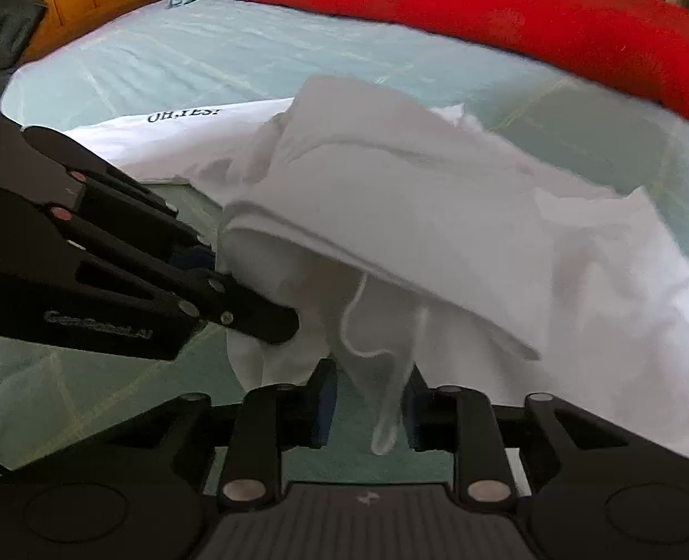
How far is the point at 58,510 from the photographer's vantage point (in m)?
0.045

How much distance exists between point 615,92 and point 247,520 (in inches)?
22.30

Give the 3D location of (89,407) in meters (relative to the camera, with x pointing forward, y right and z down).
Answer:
(0.212, -0.158, 0.077)

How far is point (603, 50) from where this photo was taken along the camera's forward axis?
1.254ft

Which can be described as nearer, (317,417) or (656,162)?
(317,417)

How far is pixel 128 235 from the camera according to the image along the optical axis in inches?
6.05

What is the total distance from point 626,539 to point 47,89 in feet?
3.193

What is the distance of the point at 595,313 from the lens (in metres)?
0.217

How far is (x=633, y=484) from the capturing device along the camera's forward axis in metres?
0.049

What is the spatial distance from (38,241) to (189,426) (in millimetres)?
68

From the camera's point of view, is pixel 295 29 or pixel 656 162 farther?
pixel 295 29

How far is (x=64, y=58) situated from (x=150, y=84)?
0.574 m

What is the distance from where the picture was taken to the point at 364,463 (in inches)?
7.26

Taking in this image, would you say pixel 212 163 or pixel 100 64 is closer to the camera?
pixel 212 163

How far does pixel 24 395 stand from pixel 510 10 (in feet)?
2.180

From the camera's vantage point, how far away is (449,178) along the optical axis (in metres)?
0.138

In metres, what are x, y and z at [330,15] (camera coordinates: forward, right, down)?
(0.638, -0.032, -0.473)

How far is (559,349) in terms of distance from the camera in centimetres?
20.6

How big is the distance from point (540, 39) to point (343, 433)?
0.520 m

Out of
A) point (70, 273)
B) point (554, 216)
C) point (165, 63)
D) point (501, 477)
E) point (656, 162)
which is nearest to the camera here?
point (501, 477)

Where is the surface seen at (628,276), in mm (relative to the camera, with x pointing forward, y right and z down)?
(230, 187, -2)

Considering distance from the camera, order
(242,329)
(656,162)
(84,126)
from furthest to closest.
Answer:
1. (84,126)
2. (656,162)
3. (242,329)

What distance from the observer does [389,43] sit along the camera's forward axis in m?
0.514
